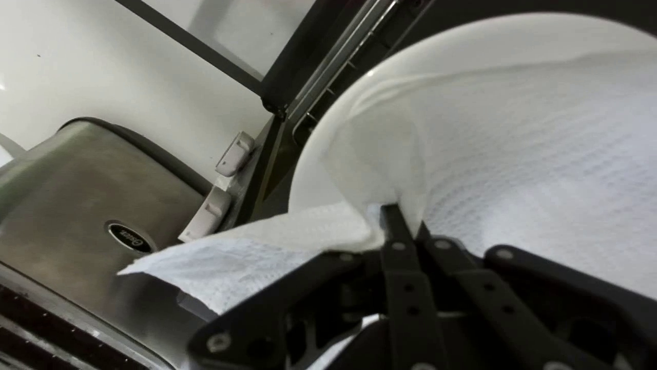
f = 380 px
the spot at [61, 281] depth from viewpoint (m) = 0.27
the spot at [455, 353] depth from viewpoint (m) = 0.08
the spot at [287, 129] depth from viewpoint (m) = 0.30
